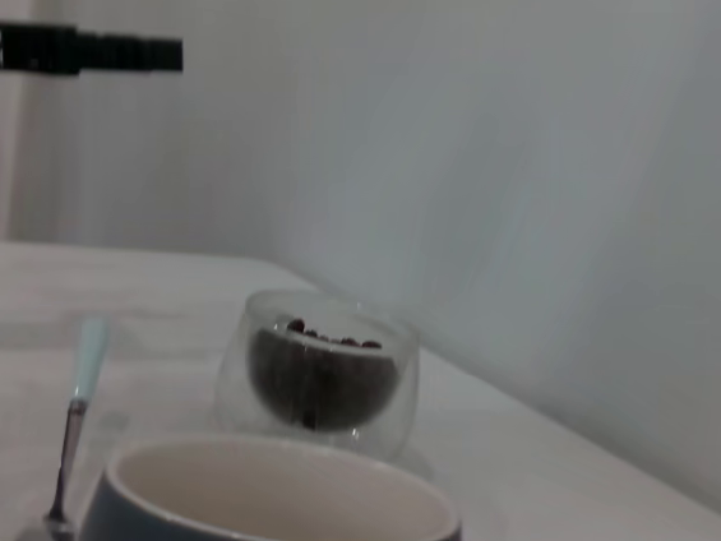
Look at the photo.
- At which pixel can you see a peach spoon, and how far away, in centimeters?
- I can't see the peach spoon here.
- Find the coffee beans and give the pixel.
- (319,373)
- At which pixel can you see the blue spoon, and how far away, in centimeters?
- (72,445), 32.6 cm
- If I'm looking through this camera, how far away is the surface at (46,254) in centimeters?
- 70.2 cm, roughly.
